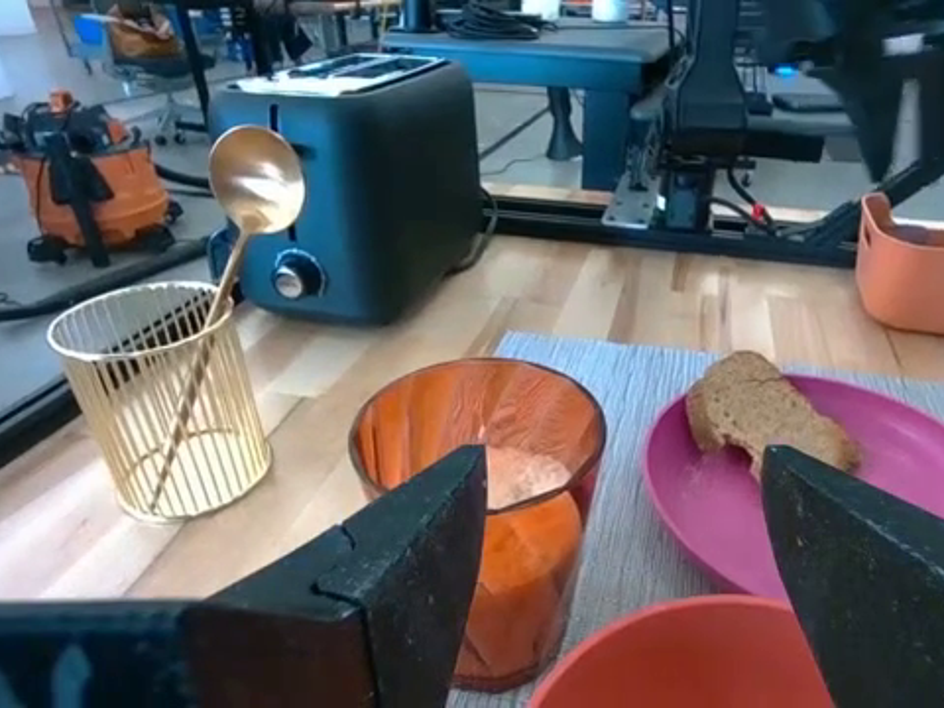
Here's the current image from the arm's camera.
Q: If the items were listed from top to bottom as they appear in the image, would the spoon located at [250, 187] come after the brown toast slice located at [760, 415]?
A: No
Q: If I put my fingers on the right side of the spoon located at [250, 187], from the camera's view, are they between the spoon located at [250, 187] and the brown toast slice located at [760, 415]?
A: Yes
Q: Suppose the brown toast slice located at [760, 415] gets bumped rightward in the photo. Does that move it toward the centre?
A: No
